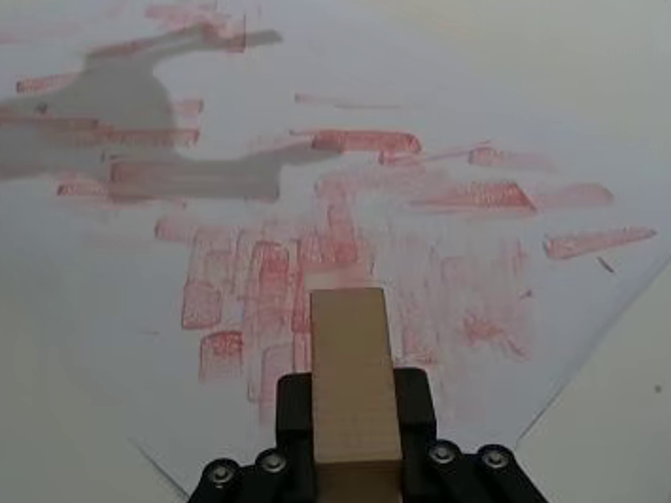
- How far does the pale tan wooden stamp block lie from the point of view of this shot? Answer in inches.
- 6 inches, roughly.
